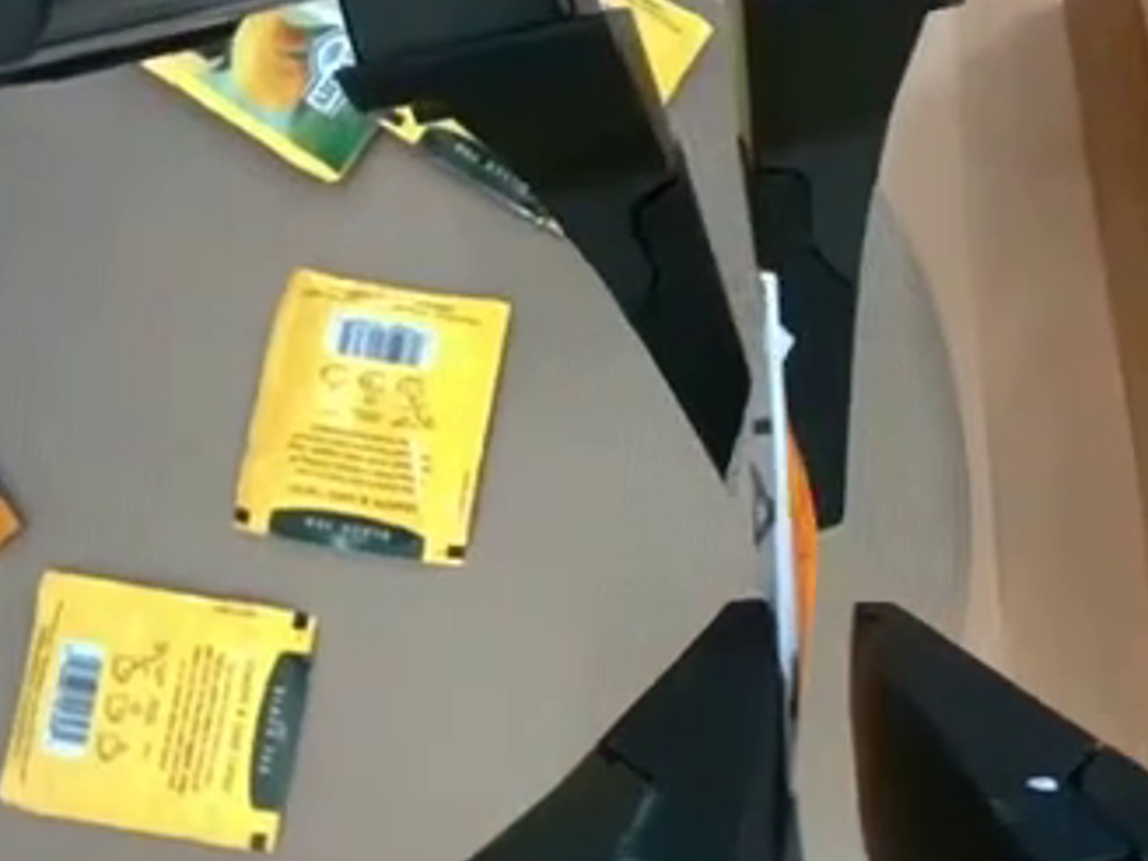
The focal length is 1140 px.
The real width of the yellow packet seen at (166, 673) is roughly 8cm.
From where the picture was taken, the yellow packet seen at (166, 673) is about 31cm away.
